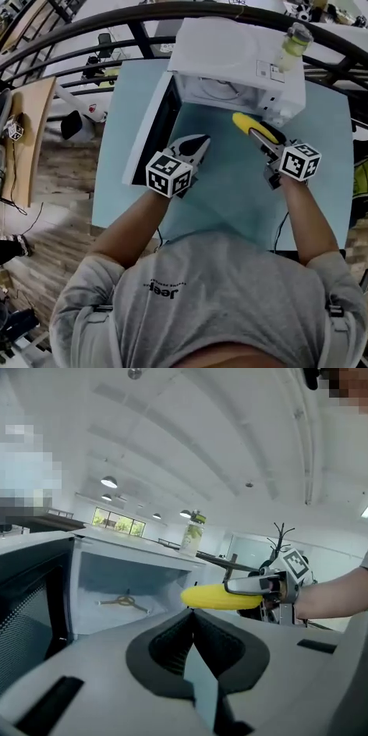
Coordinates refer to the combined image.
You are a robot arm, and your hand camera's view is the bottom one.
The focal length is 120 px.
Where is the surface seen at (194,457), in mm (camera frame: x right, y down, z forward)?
(281, -2832, 2950)

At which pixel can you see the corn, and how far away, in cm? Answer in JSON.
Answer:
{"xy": [213, 599], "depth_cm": 19.2}

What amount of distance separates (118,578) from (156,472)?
185.93 inches

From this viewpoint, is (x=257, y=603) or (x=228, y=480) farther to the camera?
(x=228, y=480)

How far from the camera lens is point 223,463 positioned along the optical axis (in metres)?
2.874

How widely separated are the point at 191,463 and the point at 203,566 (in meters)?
4.107

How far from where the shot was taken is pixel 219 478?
11.529 feet

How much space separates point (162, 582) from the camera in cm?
46.4

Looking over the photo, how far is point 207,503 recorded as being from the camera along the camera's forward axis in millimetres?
5308

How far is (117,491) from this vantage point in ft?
16.751

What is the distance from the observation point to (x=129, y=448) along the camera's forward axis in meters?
2.747

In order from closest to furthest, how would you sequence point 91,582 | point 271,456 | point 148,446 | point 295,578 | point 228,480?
point 295,578
point 91,582
point 271,456
point 148,446
point 228,480

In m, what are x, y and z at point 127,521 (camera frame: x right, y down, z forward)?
(-3.048, -1.610, 5.954)

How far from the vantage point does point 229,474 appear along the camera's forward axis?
329.9 cm

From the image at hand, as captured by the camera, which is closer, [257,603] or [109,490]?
[257,603]

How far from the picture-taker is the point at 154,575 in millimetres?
512

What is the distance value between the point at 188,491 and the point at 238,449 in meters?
2.907

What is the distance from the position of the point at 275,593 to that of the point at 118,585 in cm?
52.2
